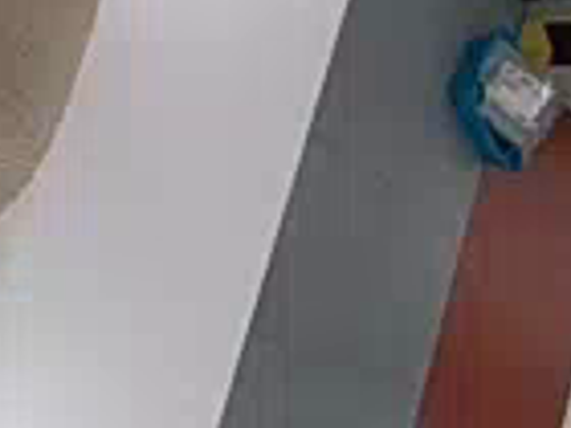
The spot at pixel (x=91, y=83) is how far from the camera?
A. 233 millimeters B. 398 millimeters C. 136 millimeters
B. 398 millimeters
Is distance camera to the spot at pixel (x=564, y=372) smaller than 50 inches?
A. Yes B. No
B. No
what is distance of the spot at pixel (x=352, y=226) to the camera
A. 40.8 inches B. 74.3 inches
B. 74.3 inches
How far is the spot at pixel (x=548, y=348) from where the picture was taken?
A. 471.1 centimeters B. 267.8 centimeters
B. 267.8 centimeters
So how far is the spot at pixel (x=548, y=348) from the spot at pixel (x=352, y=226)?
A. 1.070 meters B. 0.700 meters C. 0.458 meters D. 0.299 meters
A. 1.070 meters
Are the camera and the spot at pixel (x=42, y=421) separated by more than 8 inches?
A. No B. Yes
B. Yes
